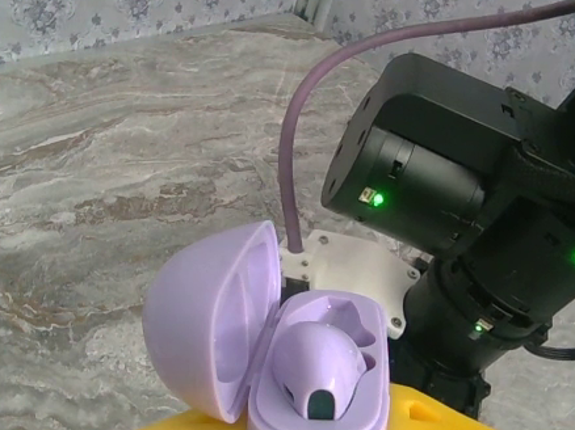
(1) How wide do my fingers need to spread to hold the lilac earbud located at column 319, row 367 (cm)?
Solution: About 1.3 centimeters
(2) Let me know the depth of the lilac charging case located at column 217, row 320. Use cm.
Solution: About 7.1 centimeters
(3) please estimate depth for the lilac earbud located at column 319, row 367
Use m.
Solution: About 0.070 meters
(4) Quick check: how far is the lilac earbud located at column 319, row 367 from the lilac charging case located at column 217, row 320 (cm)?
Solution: About 1.5 centimeters
